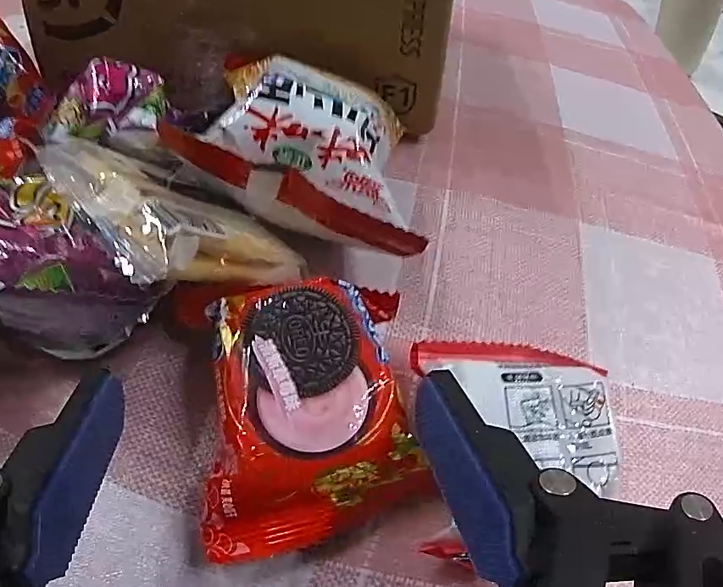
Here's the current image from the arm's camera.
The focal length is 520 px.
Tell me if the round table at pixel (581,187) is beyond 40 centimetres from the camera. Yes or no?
No.

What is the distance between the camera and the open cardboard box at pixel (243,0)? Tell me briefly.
17.1 centimetres, roughly.

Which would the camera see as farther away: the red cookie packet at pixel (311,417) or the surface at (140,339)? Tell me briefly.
That would be the surface at (140,339).

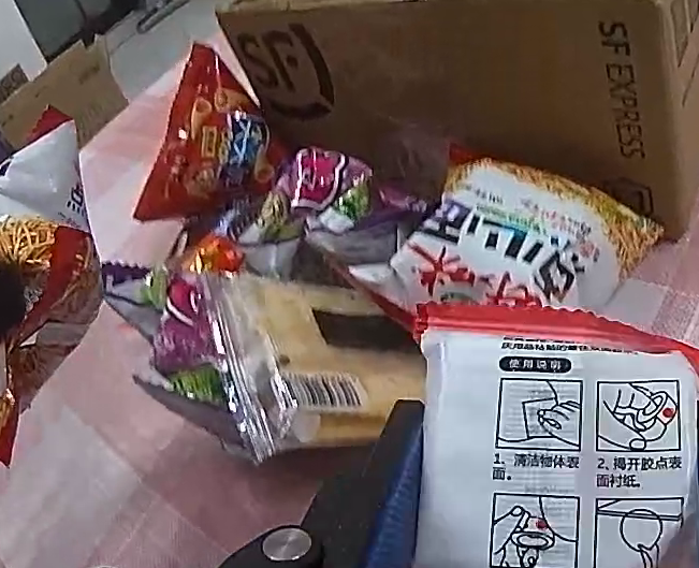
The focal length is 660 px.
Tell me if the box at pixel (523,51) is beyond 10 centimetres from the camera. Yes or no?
Yes.

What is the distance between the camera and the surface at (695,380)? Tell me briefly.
9.5 centimetres, roughly.

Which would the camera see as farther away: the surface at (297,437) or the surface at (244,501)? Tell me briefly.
That would be the surface at (244,501).

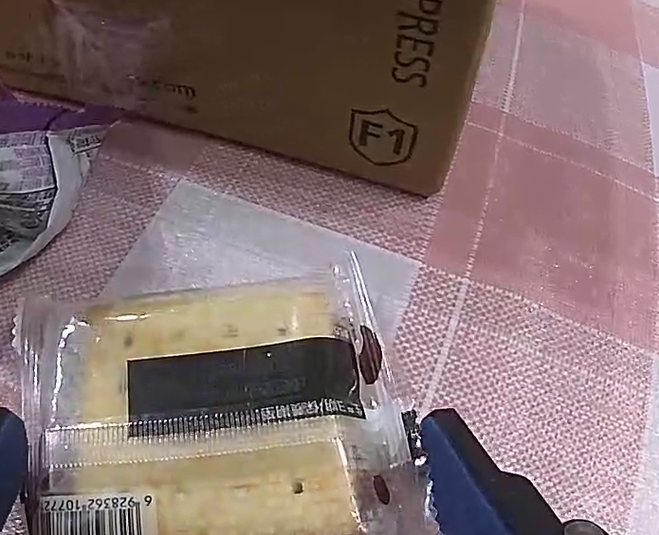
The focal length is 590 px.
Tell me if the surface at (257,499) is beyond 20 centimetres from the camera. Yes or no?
No.

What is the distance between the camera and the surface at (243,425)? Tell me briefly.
10.6 centimetres, roughly.

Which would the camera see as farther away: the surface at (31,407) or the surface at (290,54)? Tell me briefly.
That would be the surface at (290,54).

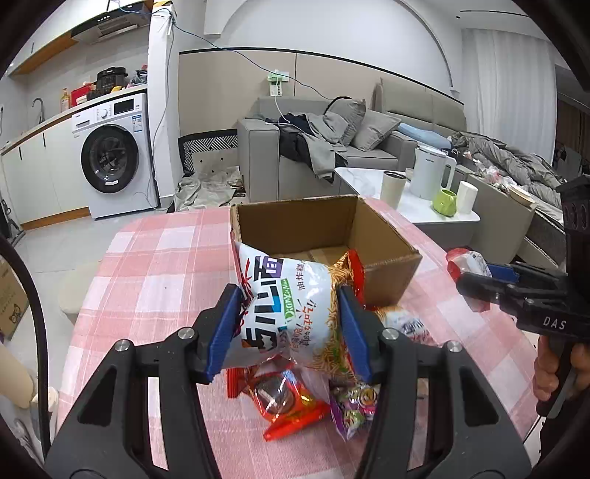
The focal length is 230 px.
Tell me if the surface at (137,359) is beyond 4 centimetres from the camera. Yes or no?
Yes.

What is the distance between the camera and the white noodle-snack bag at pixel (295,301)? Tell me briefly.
10.2 centimetres, roughly.

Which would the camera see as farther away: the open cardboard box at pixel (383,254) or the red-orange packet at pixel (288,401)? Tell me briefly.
That would be the open cardboard box.

